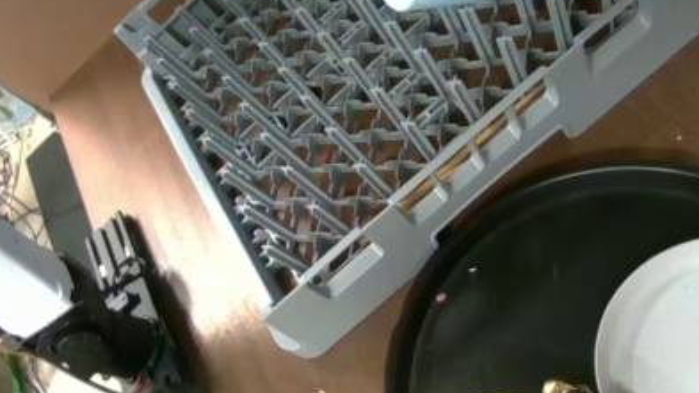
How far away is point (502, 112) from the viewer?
17.29 inches

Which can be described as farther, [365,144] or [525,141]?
[365,144]

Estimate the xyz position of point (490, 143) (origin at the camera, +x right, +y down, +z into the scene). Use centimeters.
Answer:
(11.5, -4.3, 46.7)

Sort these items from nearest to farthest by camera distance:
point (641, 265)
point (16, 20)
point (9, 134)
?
point (641, 265) → point (16, 20) → point (9, 134)

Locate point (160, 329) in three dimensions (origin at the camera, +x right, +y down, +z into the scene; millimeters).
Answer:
(-197, 140, 613)

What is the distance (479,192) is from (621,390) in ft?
0.62

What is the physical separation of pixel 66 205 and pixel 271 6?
1621mm

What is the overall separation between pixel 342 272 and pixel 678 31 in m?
0.35

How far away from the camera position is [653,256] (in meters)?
0.42

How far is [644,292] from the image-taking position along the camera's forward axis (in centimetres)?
42.0

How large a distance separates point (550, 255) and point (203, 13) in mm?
542

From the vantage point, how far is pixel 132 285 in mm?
657

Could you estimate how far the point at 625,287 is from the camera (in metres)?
0.42

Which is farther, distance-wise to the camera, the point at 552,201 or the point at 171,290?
the point at 171,290

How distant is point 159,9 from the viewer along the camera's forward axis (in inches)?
29.35

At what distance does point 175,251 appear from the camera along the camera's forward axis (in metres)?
0.68

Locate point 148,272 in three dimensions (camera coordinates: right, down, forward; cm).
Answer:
(-23.0, 8.8, 67.2)

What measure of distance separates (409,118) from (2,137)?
2.33 m

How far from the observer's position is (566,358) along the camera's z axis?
0.44 m

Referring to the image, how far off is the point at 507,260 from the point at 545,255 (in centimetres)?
3.2

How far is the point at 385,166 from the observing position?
576mm

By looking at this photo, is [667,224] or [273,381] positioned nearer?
[667,224]

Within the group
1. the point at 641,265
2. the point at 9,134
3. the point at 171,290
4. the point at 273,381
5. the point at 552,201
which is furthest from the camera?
the point at 9,134
